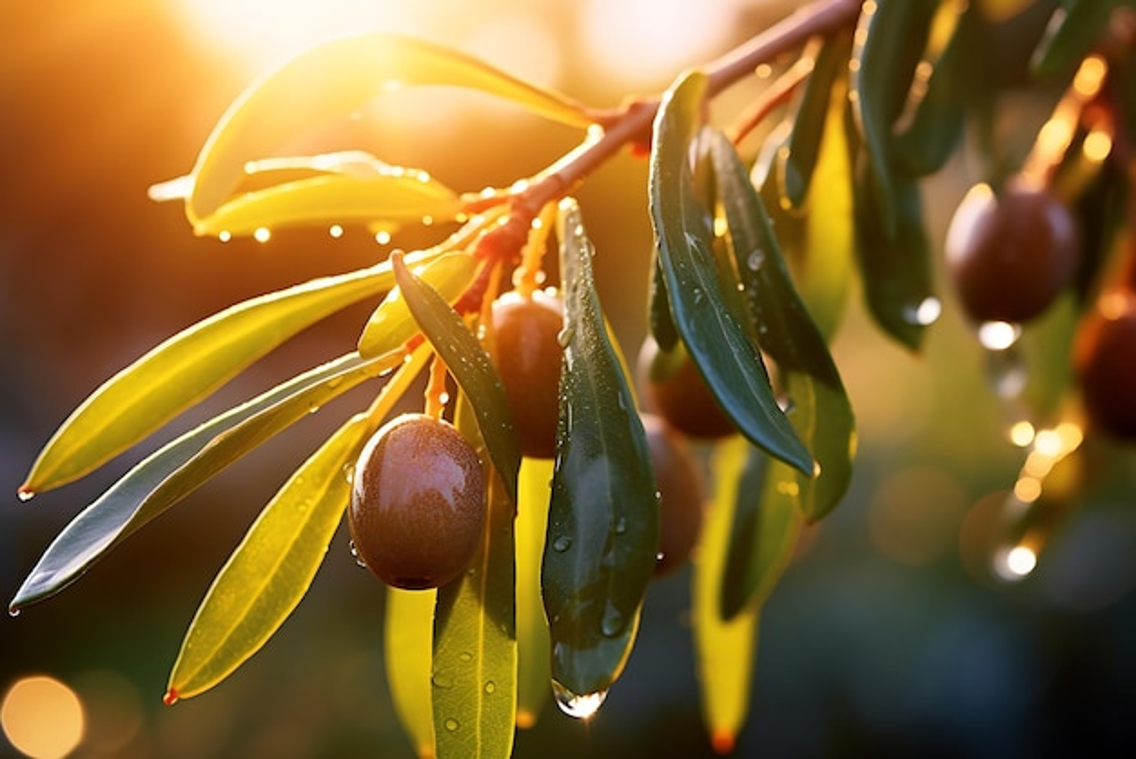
Question: What's the distance to the surface at [1031, 295] from the camera position? A rough figure will do.
Answer: Around 355 millimetres

Question: between the surface at [924, 160] and the green olive leaf at [594, 491] which is further from camera
Answer: The surface at [924, 160]

Question: Which one's further back, the yellow-green leaf at [340, 98] or the dark olive fruit at [416, 503]?
Answer: The yellow-green leaf

Question: What's the camera's distance to the surface at [409, 474]? A rough figure will do.
Answer: Around 232 millimetres

Question: does the camera sit more than 400 millimetres from the surface at [715, 347]
Answer yes or no.
Answer: No

Question: Determine the distance from the dark olive fruit at [416, 503] to the yellow-green leaf at [340, 98]. A rough figure will do.
Answer: Around 67 millimetres

